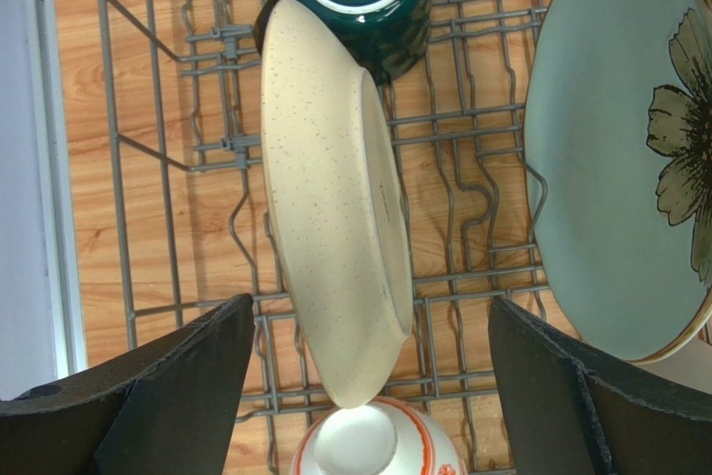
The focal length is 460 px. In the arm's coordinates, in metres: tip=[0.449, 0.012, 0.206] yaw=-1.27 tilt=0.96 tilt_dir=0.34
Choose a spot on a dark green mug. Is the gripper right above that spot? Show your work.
Dark green mug: at (377, 19)
Spot straight below the gripper: (375, 306)
Error right in the image ~ -0.004 m
Error up in the image ~ 0.158 m
Image right, in the arm's axes = (cos(yaw), sin(yaw)) = (cos(-1.27), sin(-1.27)) = (0.296, -0.955)
Image up, in the arm's axes = (-sin(yaw), cos(yaw)) = (0.955, 0.296)
Move = error right * image right + error up * image up = -0.004 * (0.296, -0.955) + 0.158 * (0.955, 0.296) = (0.150, 0.051) m
Goal = tip + move = (0.449, 0.012) + (0.150, 0.051) = (0.599, 0.063) m
Distance to move = sqrt(0.150**2 + 0.051**2) = 0.158 m
Lined up (within 0.02 m)? 0.158 >= 0.02, so no
